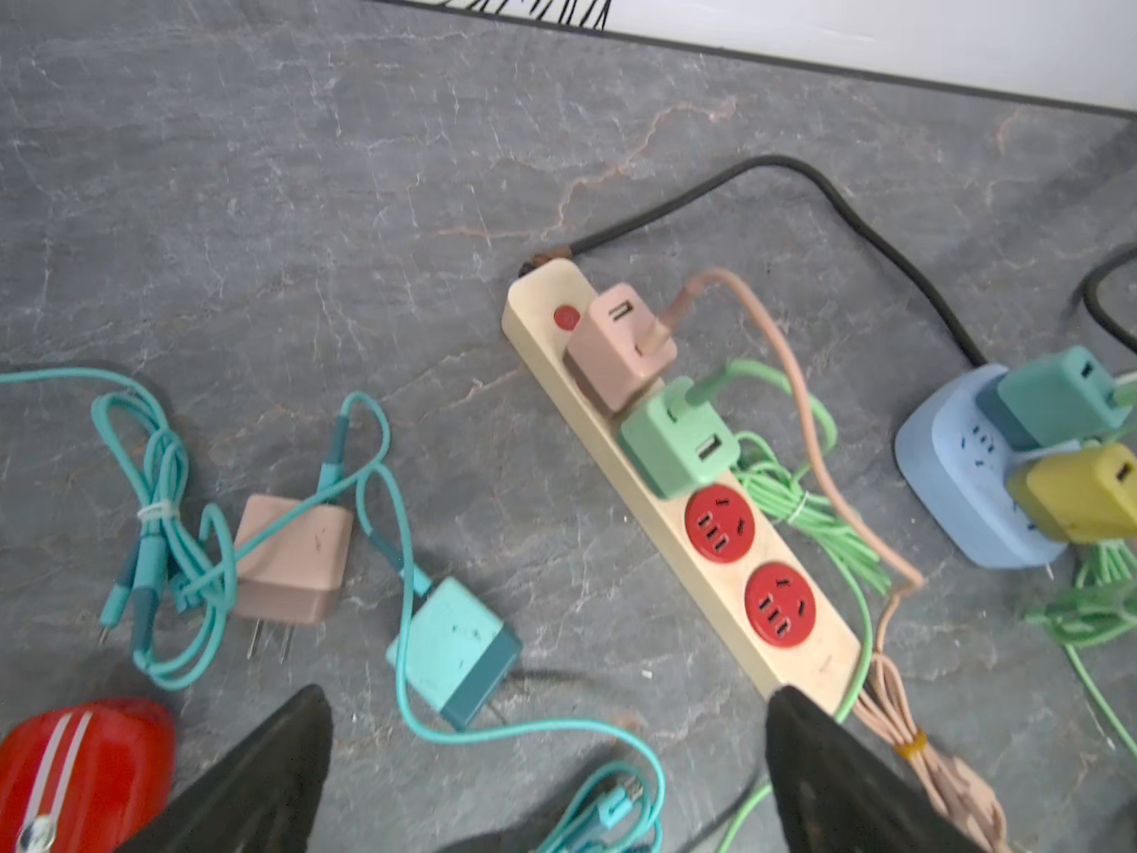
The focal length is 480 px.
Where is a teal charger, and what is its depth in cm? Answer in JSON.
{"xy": [1046, 404], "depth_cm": 25.8}
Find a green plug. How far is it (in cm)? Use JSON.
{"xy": [676, 439], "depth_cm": 19.3}
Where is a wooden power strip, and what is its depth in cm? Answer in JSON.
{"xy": [818, 664], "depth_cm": 22.5}
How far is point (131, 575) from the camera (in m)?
0.190
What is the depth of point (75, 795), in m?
0.161
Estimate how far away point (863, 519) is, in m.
0.285
